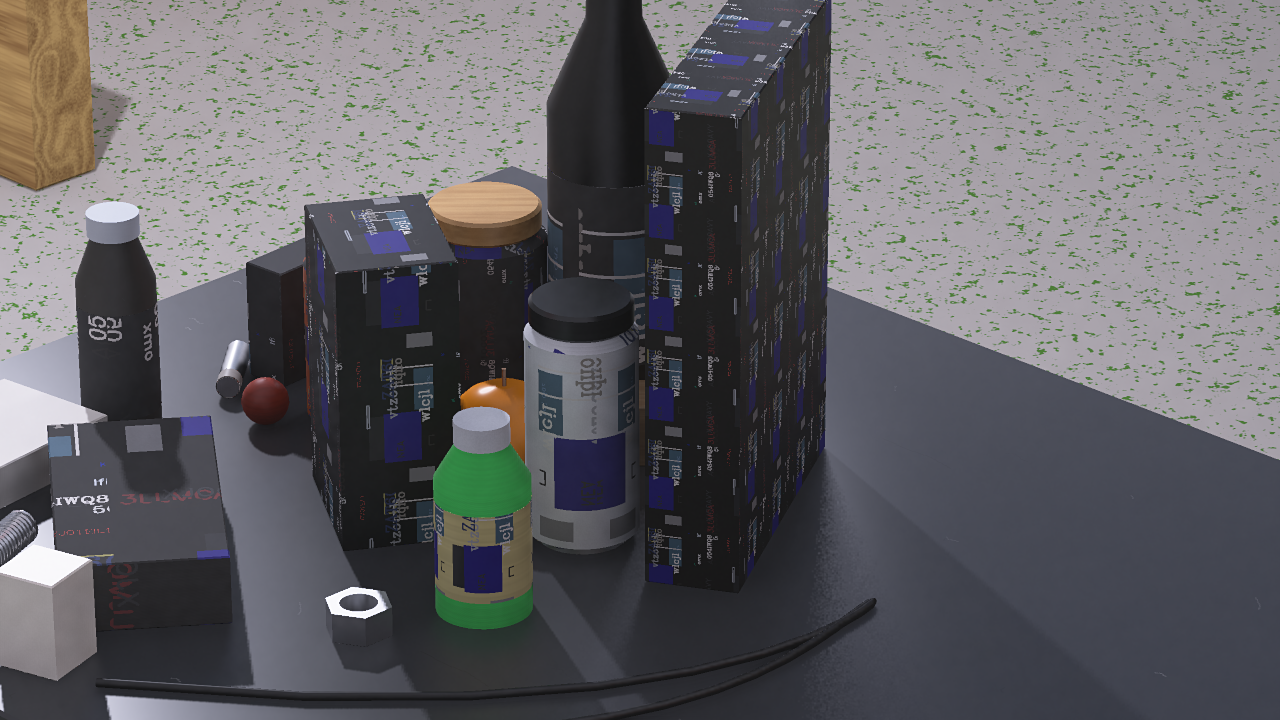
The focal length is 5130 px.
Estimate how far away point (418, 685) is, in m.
2.64
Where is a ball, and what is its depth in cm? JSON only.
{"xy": [265, 401], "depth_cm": 291.2}
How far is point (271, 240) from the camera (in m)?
5.15
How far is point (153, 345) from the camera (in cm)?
289.4
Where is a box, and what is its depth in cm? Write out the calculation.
Location: (380, 364)
Edges: (379, 198), (390, 545)
Size in pixels = sqrt((390 - 379)**2 + (545 - 198)**2) = 347 px
Actual size ~ 18.9 cm
Depth = focal length * actual size / size in pixels = 5130 * 18.9 / 347 = 279.4 cm
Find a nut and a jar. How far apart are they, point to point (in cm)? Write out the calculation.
Nut: at (359, 616), depth ~ 267.7 cm
Jar: at (582, 414), depth ~ 273.8 cm
Offset across the image ~ 15.6 cm
Depth offset = 273.8 - 267.7 = 6.1 cm
Straight-line distance = sqrt(offset across the image**2 + depth offset**2) = sqrt(15.6**2 + 6.1**2) = 16.8 cm
